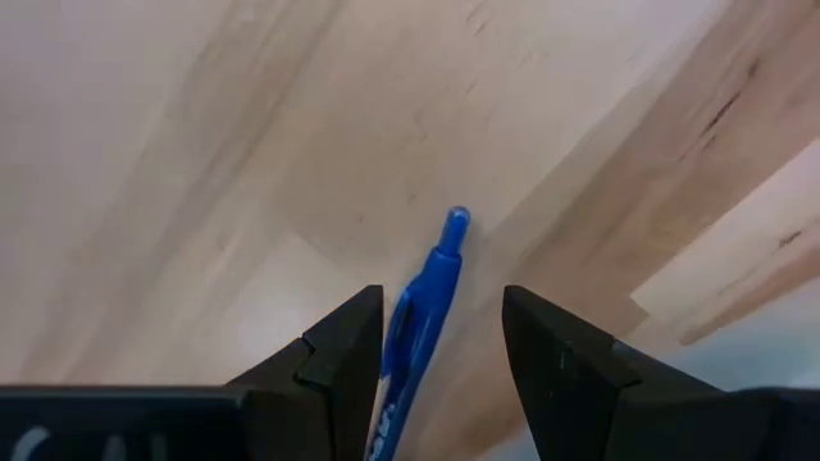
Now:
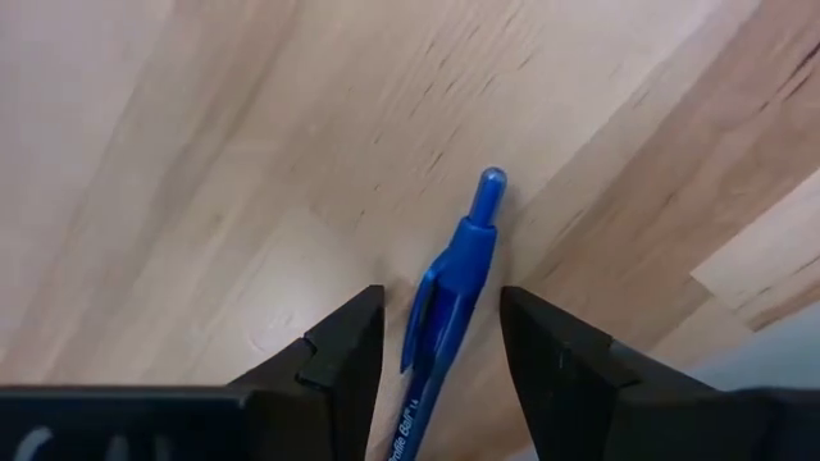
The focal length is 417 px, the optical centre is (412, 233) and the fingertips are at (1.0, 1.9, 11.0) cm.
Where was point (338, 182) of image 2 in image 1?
[327, 213]
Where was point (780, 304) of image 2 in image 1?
[706, 322]
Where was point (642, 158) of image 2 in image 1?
[583, 199]
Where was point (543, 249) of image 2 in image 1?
[503, 273]
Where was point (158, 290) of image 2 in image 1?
[165, 304]
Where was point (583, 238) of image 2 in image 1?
[538, 265]
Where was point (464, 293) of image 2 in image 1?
[435, 311]
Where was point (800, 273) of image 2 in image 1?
[721, 296]
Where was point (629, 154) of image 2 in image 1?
[573, 196]
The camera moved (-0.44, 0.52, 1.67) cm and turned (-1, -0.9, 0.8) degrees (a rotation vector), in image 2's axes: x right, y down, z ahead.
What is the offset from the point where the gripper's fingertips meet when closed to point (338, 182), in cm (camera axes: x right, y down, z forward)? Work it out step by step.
Match in image 1: (327, 213)
Lens distortion: small
Without the rotation = (327, 213) rotated by (1, 0.9, -0.8) degrees = (333, 207)
Shift in y = 207 - 182 = 25 px
Pixels from centre = 207 - 233 = -26 px
Depth = (focal length × move down - pixels from centre × move ahead) / shift = (417 × 0.52 - (-26) × 1.67) / 25 = (216.84 - (-43.42)) / 25 = 260.26 / 25 = 10.4 cm
Right of the camera = (x - centre x) × depth / focal length = (338 - 412) × 10.4 / 417 = -1.8 cm
Down from the camera = (y - centre y) × depth / focal length = (182 - 233) × 10.4 / 417 = -1.3 cm
Offset = (right, down, depth) - fingertips = (-1.8, -1.3, 10.4) - (1.0, 1.9, 11.0) = (-2.8, -3.2, -0.6) cm
Between the fingers? no
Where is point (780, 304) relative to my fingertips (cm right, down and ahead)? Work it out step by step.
Match in image 1: (706, 322)
Lens distortion: small
Without the rotation = (706, 322) rotated by (1, 0.9, -0.8) degrees = (716, 311)
Shift in x = 716 - 780 = -64 px
Pixels from centre = 716 - 412 = 304 px
Depth = (focal length × move right - pixels from centre × move ahead) / shift = (417 × (-0.44) - 304 × 1.67) / (-64) = (-183.48 - 507.68) / (-64) = -691.16 / (-64) = 10.8 cm
Right of the camera ≈ 9.7 cm
Down from the camera ≈ 1.9 cm
Offset = (right, down, depth) - fingertips = (9.7, 1.9, 10.8) - (1.0, 1.9, 11.0) = (8.7, 0.0, -0.2) cm
Between the fingers? no
